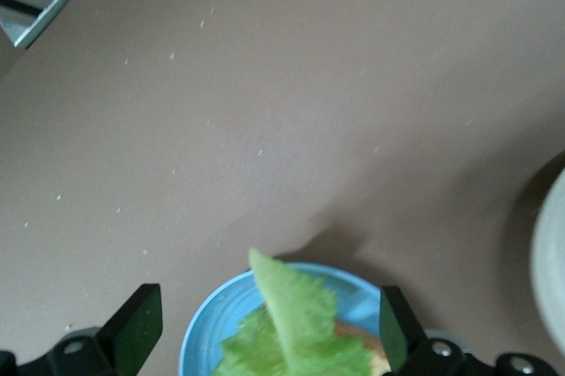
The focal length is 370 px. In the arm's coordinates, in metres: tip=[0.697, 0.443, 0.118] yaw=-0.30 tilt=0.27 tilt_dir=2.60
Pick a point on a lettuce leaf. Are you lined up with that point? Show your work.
Lettuce leaf: at (284, 345)
Spot straight below the gripper: (325, 229)
Error right in the picture ≈ -0.021 m
Error up in the picture ≈ -0.071 m
Picture right, in the arm's axes = (cos(yaw), sin(yaw)) = (cos(-0.30), sin(-0.30)) = (0.955, -0.296)
Picture up, in the arm's axes = (-sin(yaw), cos(yaw)) = (0.296, 0.955)
Move = error right × picture right + error up × picture up = -0.021 × (0.955, -0.296) + (-0.071) × (0.296, 0.955) = (-0.041, -0.062) m
Target = tip + move = (0.697, 0.443) + (-0.041, -0.062) = (0.656, 0.381) m
Distance to move = √((-0.041)² + (-0.062)²) = 0.074 m
Lined up (within 0.02 m)? 0.074 ≥ 0.02, so no
